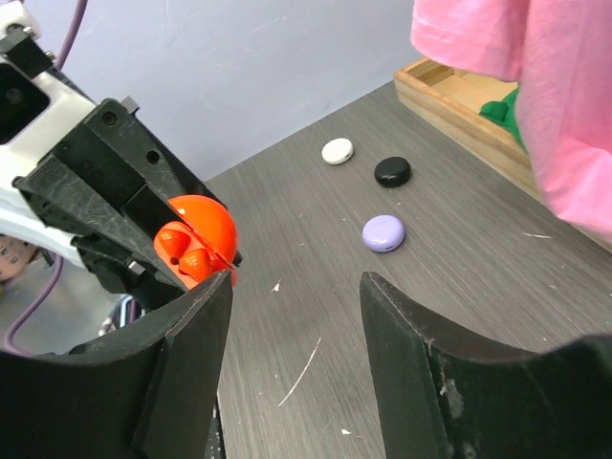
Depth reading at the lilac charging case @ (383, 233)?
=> 17.0 inches
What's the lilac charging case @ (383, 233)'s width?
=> 1.9 inches
